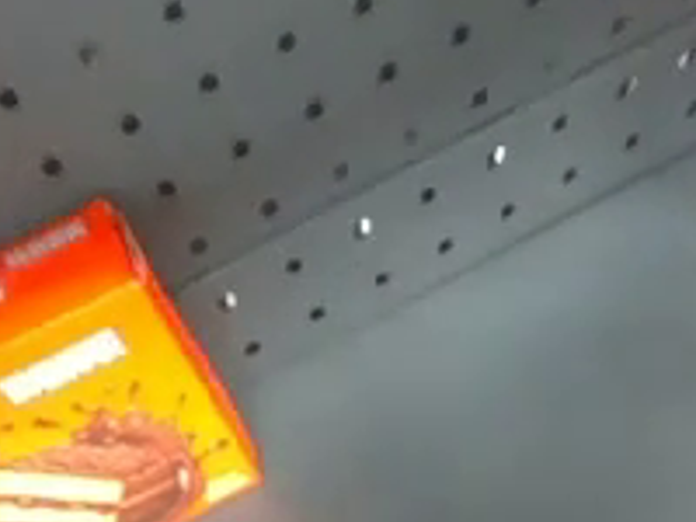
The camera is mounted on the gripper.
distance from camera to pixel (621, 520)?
12.8 in
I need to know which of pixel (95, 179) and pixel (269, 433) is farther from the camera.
pixel (269, 433)
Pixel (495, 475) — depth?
13.5 in
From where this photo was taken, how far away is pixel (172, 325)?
12.5 in
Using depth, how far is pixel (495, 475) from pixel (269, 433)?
3.0 in
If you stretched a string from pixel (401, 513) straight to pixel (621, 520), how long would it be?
2.5 in
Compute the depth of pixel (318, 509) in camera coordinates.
13.8 in
